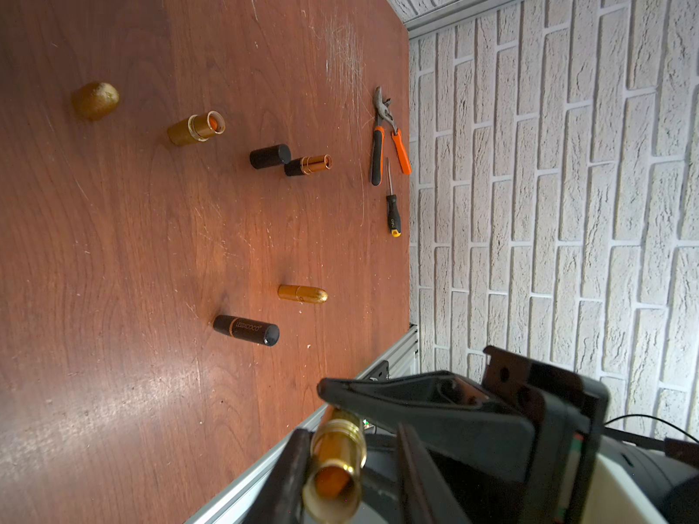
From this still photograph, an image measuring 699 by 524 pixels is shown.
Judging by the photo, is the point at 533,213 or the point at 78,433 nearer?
the point at 78,433

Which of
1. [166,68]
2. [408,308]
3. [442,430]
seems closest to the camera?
[442,430]

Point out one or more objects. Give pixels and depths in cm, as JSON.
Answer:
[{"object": "table", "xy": [79, 272], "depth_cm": 22.2}]

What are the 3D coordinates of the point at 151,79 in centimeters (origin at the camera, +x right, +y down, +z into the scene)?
(-16.9, -14.6, 25.9)

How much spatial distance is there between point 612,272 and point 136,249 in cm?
80.2

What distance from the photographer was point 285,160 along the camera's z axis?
33.6 centimetres

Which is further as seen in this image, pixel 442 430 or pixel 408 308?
pixel 408 308

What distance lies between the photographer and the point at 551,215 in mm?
645

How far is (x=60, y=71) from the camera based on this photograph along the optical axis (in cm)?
21.2

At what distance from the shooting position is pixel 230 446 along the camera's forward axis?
33.6 cm

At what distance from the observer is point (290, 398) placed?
0.416 m

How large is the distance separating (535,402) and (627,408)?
736 mm

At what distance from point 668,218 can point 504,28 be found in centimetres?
50.2

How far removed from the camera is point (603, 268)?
602 mm

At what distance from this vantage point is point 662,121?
1.769 ft

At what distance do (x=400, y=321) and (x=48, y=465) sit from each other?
63.4cm

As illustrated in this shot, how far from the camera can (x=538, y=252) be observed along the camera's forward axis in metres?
0.667

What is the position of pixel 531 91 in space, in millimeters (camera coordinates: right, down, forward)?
(402, -350, 645)
